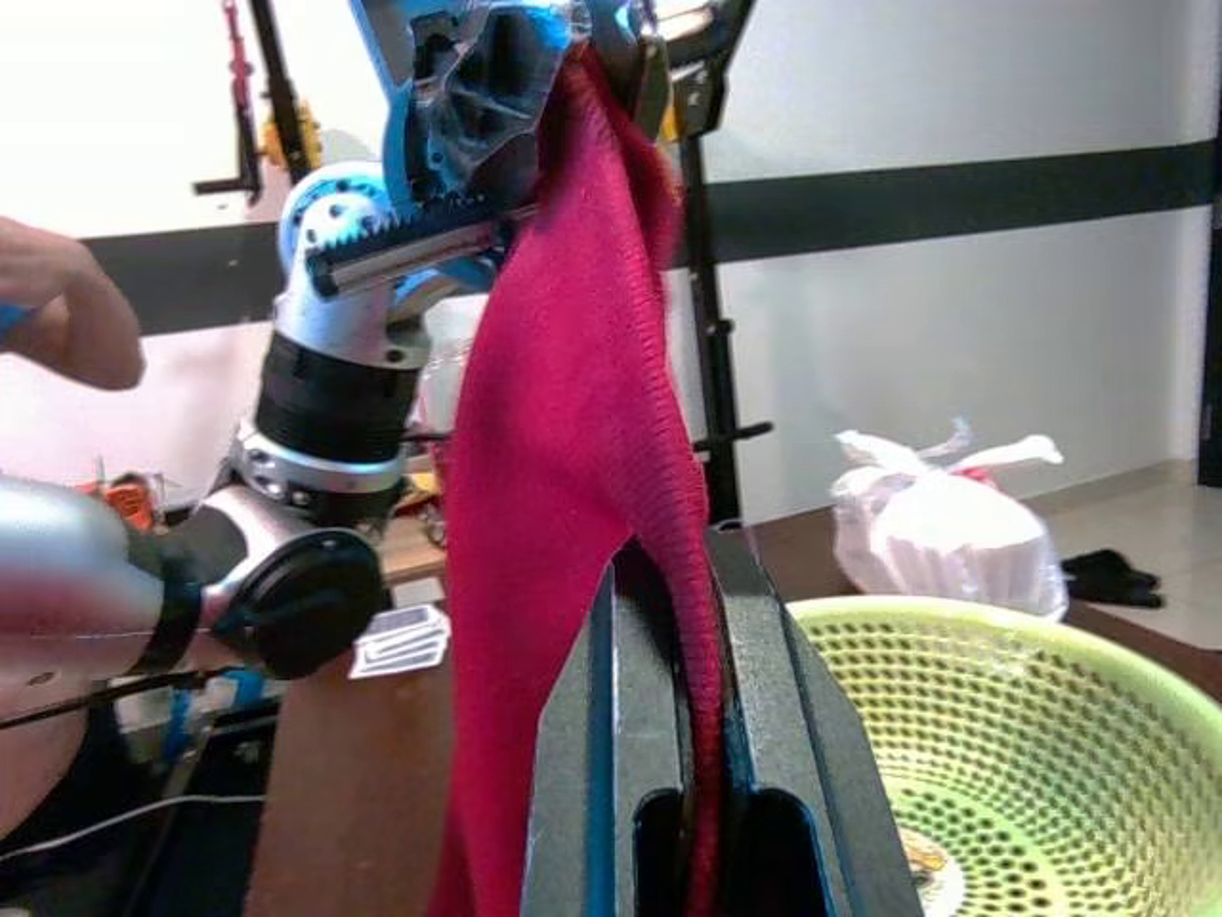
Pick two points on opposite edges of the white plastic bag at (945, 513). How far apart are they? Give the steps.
Actual size: about 17.9 cm
Opposite edges: (834, 498), (1046, 527)
Size in the image = sqrt((1046 - 834)^2 + (527 - 498)^2) = 214 px
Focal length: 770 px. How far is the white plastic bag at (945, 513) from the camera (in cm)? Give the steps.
Depth = focal length * actual size / size in the image = 770 * 17.9 / 214 = 64.4 cm
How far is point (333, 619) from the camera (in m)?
0.309
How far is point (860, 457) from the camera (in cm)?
67.4
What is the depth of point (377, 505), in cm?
32.0
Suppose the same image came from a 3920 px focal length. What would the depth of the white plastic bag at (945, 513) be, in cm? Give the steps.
Depth = focal length * actual size / size in the image = 3920 * 17.9 / 214 = 327.9 cm
